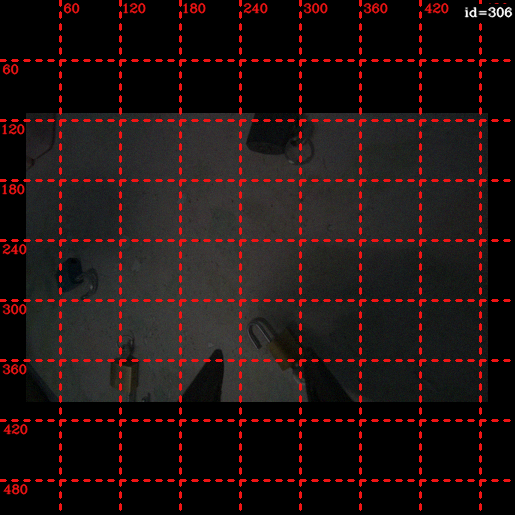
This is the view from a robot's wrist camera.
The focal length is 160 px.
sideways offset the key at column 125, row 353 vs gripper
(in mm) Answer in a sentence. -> The TCP must translate sideways to align with the key at column 125, row 353, by 159 mm left.
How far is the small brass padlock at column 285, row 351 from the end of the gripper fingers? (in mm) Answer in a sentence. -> The distance separating the small brass padlock at column 285, row 351 from the fingertips is 27 mm.
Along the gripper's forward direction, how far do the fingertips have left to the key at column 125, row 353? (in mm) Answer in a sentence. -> The approach-axis offset between the TCP and the key at column 125, row 353 is 67 mm.
